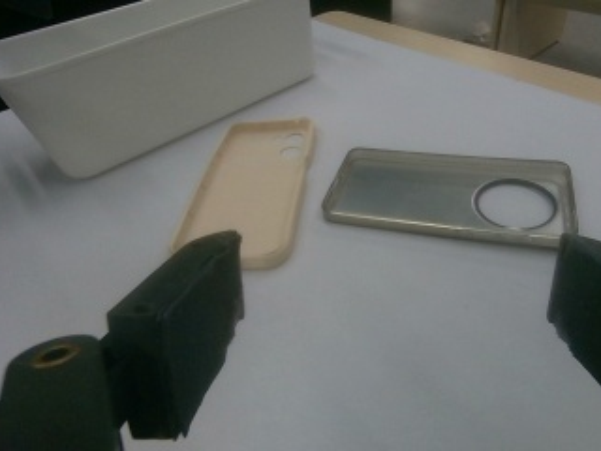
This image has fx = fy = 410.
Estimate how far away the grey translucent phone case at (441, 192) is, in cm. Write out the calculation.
True size ≈ 17.4 cm
Edges: (333, 181), (576, 207)
Apparent size = √((576 - 333)² + (207 - 181)²) = 244 px
Distance = focal length · true size / apparent size = 410 · 17.4 / 244 = 29.2 cm
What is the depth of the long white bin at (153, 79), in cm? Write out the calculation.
True size ≈ 25.8 cm
Edges: (18, 115), (311, 34)
Apparent size = √((311 - 18)² + (115 - 34)²) = 304 px
Distance = focal length · true size / apparent size = 410 · 25.8 / 304 = 34.8 cm
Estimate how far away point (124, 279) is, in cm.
26.4
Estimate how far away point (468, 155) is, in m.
0.331
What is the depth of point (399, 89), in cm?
41.9
